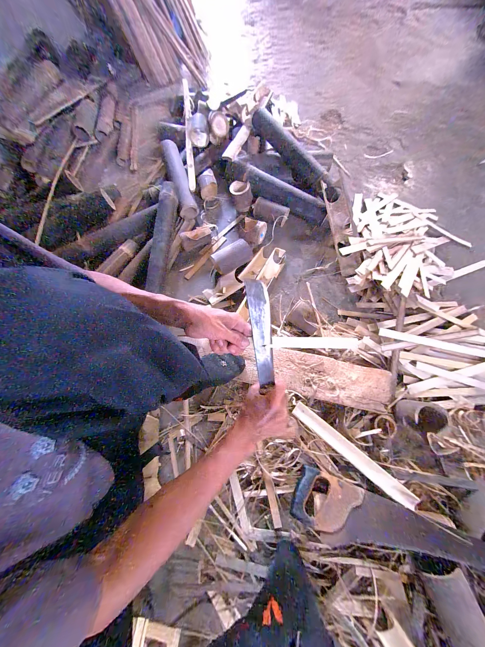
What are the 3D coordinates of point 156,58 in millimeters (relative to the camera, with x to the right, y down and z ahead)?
(-515, -1580, 1232)

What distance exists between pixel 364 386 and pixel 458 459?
0.28m

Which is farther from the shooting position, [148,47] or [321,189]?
[148,47]

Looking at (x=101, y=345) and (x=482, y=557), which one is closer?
(x=101, y=345)

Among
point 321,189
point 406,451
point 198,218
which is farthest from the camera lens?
point 198,218

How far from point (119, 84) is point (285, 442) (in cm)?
175.4

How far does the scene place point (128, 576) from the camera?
0.25 m

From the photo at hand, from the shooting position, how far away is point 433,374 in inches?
22.91

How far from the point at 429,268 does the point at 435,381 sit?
37.3cm

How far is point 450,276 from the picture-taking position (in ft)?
2.30

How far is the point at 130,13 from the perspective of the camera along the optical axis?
1119 mm

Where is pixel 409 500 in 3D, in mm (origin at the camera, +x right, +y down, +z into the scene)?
(381, 405, 472)

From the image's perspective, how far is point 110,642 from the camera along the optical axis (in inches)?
18.77

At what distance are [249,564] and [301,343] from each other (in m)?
0.54

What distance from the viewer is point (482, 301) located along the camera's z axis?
74.2 centimetres

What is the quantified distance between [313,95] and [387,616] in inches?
94.15

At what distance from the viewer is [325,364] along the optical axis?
0.59 meters

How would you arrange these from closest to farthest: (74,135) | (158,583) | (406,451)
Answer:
(158,583) → (406,451) → (74,135)

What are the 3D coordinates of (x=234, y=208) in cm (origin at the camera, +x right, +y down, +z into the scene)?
(-3.4, -47.3, 85.3)

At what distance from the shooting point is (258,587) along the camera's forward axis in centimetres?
46.4

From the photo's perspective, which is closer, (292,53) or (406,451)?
(406,451)

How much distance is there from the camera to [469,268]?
28.18 inches

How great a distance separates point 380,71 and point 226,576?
2269mm
